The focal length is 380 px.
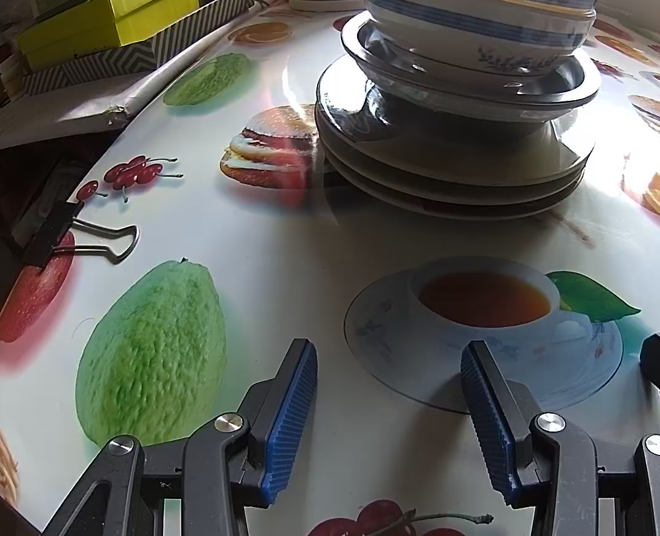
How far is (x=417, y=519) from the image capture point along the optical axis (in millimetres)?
94

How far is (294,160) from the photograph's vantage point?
19.8cm

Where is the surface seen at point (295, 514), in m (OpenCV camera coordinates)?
(-0.014, 0.077, 0.100)

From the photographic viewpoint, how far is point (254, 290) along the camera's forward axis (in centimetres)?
15.2

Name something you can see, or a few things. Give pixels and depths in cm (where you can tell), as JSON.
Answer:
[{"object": "steel bowl", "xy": [567, 88]}, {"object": "fruit-print table", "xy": [327, 433], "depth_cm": 11.6}, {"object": "binder clip", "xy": [75, 230], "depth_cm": 19.1}]

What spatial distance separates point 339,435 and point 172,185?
161 millimetres

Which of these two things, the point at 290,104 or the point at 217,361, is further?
the point at 290,104

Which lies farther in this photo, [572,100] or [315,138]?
[315,138]

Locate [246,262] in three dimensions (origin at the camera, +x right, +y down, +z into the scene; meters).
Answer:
(-0.036, -0.002, 0.161)

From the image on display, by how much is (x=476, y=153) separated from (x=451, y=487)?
126 mm

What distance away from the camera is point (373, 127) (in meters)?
0.15

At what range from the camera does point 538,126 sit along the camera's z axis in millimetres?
146

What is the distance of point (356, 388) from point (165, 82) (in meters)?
0.36

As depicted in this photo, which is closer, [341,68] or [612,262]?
[612,262]

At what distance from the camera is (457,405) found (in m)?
0.12

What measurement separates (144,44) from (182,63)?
0.06 meters

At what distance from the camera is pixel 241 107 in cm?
24.2

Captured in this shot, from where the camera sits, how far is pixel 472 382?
10.0 cm
